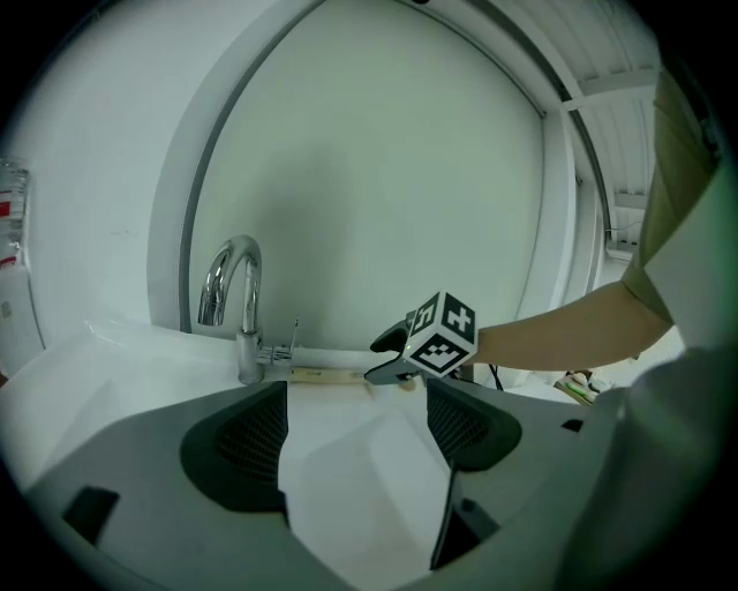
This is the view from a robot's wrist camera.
1. Find out if the stick near <328, 375> is farther than 50 centimetres from the camera
Reply YES or NO.
NO
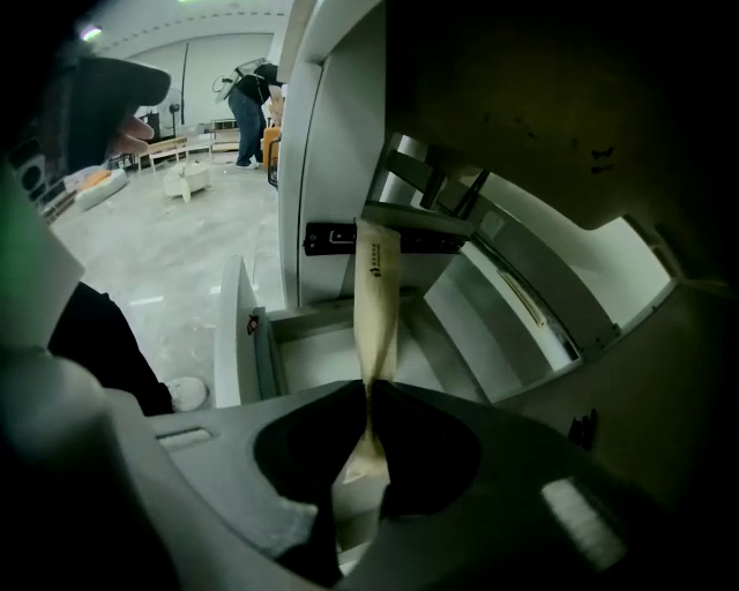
2. Find out if point <410, 375> is farther than 10 centimetres from the camera
Reply YES or NO.
YES
